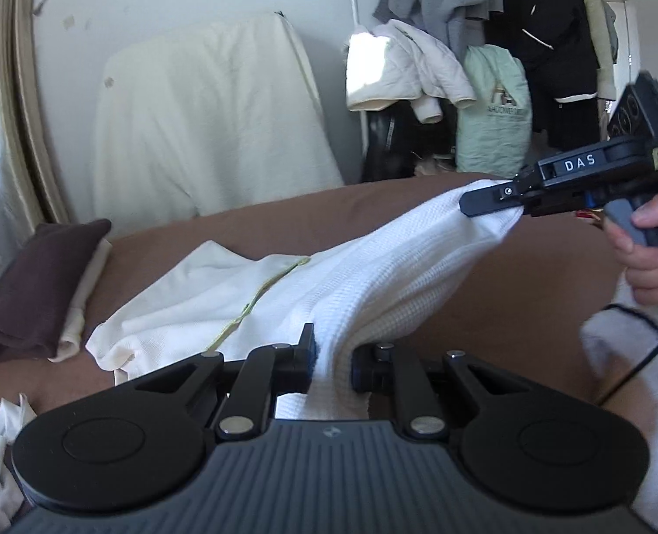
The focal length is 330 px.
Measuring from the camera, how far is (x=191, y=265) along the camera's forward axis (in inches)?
22.15

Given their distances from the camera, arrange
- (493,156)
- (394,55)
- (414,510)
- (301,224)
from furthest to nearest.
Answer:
(493,156), (394,55), (301,224), (414,510)

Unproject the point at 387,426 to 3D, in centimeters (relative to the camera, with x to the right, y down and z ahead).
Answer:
(1.3, 3.5, 6.4)

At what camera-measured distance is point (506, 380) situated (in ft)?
0.25

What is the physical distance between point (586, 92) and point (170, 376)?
5.183ft

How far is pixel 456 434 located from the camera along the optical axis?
0.06m

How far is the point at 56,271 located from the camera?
0.44 metres

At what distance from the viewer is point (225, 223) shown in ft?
2.48

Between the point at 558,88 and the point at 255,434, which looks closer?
the point at 255,434

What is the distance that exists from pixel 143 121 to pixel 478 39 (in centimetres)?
155.0

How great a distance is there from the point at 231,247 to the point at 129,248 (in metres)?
0.31

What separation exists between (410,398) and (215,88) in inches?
41.04

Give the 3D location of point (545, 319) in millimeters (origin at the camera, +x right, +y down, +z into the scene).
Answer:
(300, 74, 374)

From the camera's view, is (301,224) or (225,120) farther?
(225,120)

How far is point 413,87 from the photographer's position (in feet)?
2.98

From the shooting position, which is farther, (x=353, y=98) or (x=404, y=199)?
(x=353, y=98)

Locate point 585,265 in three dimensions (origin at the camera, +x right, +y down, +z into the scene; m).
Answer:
(0.462, -0.001, 0.450)

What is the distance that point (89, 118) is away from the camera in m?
0.99

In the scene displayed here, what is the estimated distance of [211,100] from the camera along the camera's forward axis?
85.7cm

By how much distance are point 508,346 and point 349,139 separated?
3.656 ft

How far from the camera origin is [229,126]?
0.91 m

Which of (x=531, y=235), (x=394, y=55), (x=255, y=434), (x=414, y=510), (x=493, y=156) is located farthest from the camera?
(x=493, y=156)

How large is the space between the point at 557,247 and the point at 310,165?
0.76 metres
